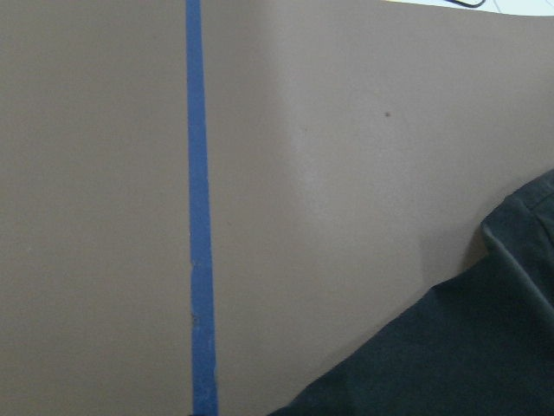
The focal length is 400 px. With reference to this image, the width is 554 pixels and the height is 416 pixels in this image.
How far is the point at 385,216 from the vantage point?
222 millimetres

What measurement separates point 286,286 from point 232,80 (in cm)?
13.2

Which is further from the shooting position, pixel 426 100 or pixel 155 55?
pixel 426 100

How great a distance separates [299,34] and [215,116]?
0.096 metres

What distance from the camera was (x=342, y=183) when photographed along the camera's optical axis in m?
0.227

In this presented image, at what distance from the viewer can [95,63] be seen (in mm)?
234

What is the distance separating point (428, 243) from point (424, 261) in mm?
12

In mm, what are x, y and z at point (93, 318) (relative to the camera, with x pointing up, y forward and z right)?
(-46, 171, -78)

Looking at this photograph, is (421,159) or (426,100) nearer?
(421,159)

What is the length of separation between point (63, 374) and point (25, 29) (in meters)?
0.199

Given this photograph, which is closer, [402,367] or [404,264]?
[402,367]

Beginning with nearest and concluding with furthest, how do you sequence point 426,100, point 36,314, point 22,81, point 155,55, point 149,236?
1. point 36,314
2. point 149,236
3. point 22,81
4. point 155,55
5. point 426,100

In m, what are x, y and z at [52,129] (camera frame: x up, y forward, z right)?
(0.042, 0.209, -0.117)

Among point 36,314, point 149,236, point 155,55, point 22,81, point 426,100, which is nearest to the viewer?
point 36,314

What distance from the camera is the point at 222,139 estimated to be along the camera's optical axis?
8.86 inches

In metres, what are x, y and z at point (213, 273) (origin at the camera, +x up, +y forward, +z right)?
(-0.030, 0.189, -0.030)

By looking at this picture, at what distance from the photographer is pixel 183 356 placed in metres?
0.170

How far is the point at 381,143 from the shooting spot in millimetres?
246

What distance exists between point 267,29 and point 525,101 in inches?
7.55

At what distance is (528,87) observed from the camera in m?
0.298

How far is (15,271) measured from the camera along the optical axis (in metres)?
0.174

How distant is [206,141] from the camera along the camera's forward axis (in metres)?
0.223

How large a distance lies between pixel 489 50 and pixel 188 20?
0.745 feet
